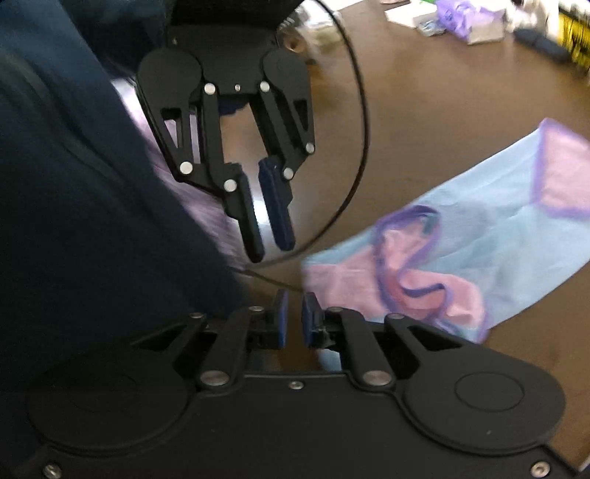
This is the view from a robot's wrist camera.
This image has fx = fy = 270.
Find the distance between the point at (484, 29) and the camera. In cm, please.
The point at (484, 29) sits about 32 cm away.
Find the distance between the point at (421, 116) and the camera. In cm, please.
The point at (421, 116) sits about 29 cm away.
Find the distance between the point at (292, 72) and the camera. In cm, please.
The point at (292, 72) sits about 20 cm away.
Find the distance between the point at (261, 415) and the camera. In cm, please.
The point at (261, 415) sits about 5 cm away.
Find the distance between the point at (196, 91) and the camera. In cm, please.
The point at (196, 91) sits about 17 cm away.
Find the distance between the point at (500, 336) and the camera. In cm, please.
The point at (500, 336) sits about 17 cm away.
